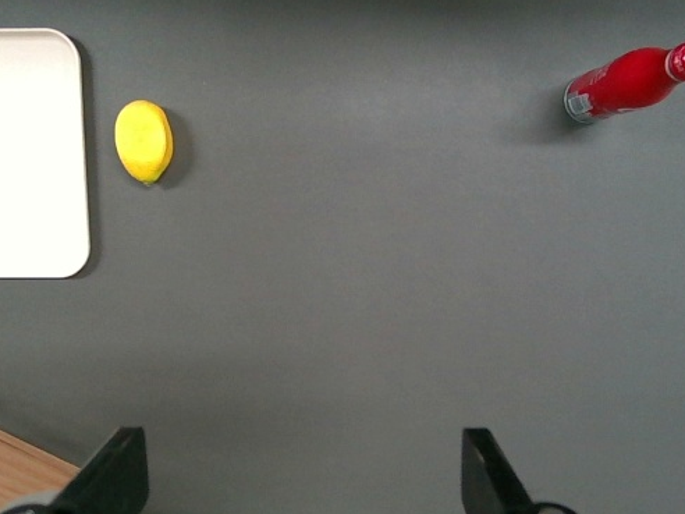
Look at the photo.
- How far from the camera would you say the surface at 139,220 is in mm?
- That's 599 millimeters.
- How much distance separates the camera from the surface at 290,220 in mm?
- Around 604 millimeters.
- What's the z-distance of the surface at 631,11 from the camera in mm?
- Roughly 592 millimeters.
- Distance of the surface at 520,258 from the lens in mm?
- About 617 millimeters from the camera.
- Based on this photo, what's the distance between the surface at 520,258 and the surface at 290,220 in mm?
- Best guess: 265 millimeters.
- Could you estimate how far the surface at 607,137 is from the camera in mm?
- It's roughly 606 millimeters from the lens.
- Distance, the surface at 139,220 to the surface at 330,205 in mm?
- Roughly 216 millimeters.
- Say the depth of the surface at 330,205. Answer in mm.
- 604 millimeters.
